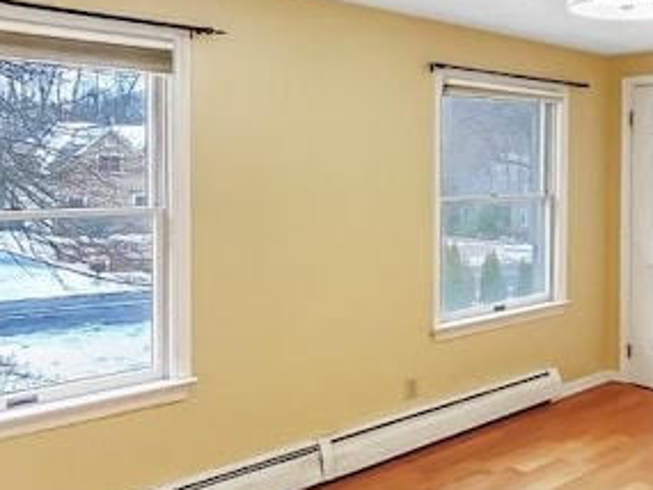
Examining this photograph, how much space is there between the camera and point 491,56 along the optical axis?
4.64 m

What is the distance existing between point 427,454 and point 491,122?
1.95m

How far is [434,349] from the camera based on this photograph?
4.41 m

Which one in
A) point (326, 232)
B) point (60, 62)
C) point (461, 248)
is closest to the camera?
point (60, 62)

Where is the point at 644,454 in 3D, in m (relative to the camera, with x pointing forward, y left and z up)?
(4.01, -1.64, -1.08)

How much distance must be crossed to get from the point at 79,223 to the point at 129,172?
29 cm

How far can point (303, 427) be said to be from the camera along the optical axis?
3.84m

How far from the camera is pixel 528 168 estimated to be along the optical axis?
505 centimetres

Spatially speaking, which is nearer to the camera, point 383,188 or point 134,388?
point 134,388

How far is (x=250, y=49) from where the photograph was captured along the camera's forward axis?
3653 millimetres

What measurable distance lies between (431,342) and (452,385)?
1.00ft

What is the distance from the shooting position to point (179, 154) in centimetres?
345

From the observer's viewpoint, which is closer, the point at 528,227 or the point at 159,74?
the point at 159,74

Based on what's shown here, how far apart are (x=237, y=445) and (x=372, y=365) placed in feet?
2.73

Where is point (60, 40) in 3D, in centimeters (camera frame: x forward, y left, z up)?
(316, 90, 70)

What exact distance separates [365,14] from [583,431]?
8.12 ft

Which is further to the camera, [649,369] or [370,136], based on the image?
[649,369]

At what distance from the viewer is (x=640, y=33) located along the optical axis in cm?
449

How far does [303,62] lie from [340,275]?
97 cm

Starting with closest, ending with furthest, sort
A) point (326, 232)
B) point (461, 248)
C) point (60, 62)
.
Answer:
point (60, 62) < point (326, 232) < point (461, 248)

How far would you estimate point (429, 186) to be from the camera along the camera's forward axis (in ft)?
14.3

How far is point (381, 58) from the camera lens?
4.13 metres

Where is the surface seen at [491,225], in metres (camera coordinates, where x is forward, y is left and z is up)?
(4.83, -0.97, 0.11)
